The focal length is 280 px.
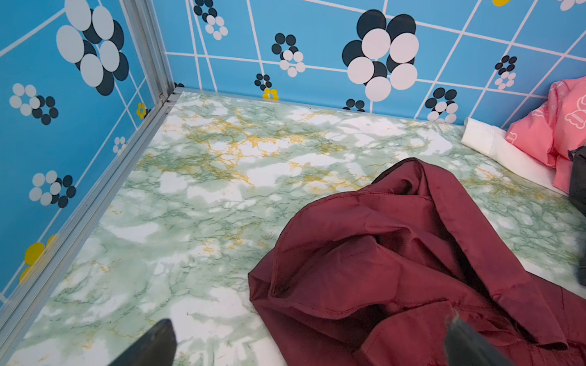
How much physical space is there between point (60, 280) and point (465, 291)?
0.455 meters

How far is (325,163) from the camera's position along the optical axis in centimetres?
48.9

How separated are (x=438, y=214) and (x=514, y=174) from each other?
0.321 metres

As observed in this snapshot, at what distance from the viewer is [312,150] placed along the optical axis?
19.91 inches

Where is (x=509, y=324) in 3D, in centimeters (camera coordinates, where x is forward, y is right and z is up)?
(29.1, 23.5, -14.4)

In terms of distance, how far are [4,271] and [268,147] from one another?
1.238ft

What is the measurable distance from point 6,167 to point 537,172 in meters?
0.830

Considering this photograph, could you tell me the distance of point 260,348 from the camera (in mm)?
306

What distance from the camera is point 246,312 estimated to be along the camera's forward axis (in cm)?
32.7

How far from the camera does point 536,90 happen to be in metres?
0.569

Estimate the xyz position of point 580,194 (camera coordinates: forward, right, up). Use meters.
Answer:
(0.465, 0.510, -0.020)

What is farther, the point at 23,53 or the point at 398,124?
the point at 398,124

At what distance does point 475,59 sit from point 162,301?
66.3cm

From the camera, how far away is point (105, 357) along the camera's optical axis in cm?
29.4

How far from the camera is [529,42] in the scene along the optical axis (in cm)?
50.4

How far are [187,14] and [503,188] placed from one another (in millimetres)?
653

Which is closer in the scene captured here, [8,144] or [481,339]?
[481,339]

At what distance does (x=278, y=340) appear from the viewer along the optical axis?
0.303 meters

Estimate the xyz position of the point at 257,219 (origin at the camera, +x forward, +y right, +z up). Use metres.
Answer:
(0.406, -0.051, -0.049)

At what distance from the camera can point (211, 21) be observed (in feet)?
1.701

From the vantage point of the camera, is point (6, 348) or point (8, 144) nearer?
point (6, 348)

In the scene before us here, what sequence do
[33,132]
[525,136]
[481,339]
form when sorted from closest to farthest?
1. [481,339]
2. [33,132]
3. [525,136]

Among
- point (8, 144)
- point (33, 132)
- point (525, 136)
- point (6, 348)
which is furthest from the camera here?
point (525, 136)
